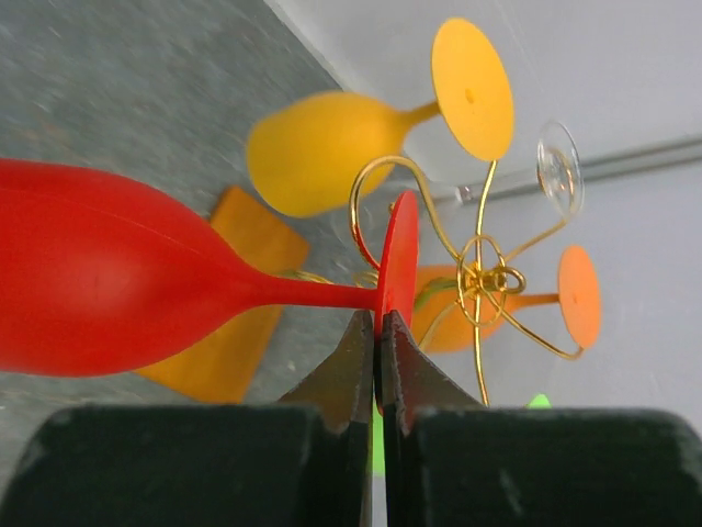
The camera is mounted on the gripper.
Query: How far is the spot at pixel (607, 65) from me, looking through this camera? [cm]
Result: 54 cm
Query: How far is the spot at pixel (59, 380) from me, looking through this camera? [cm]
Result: 41 cm
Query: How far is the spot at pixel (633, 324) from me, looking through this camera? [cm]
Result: 52 cm
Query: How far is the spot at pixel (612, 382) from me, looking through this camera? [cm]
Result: 50 cm
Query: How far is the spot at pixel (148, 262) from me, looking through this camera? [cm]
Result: 16 cm
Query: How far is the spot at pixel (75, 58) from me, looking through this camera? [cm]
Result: 44 cm
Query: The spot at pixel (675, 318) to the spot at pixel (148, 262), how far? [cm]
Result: 54 cm
